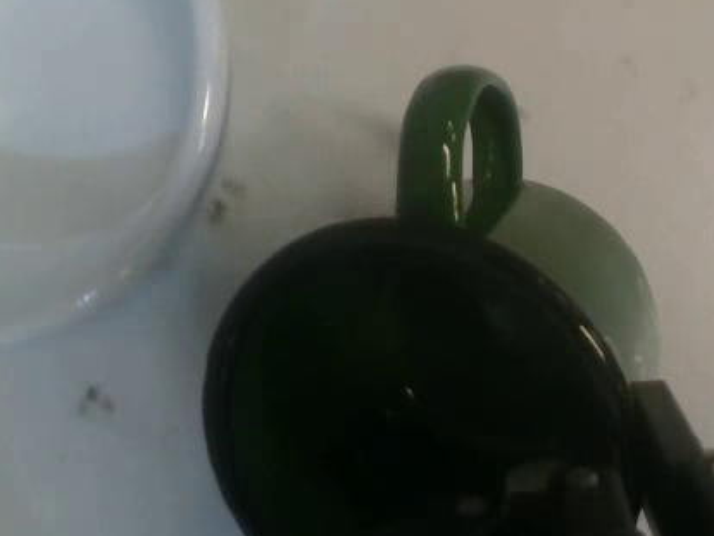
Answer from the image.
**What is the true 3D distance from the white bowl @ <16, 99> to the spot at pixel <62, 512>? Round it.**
About 13 centimeters.

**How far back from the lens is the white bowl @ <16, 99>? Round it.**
About 33 centimeters.

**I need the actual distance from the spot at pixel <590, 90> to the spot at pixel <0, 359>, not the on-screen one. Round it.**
About 20 centimeters.

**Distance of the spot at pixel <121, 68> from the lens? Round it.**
About 32 centimeters.

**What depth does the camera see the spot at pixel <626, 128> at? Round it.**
About 30 centimeters.

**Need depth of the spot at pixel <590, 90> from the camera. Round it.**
About 30 centimeters.

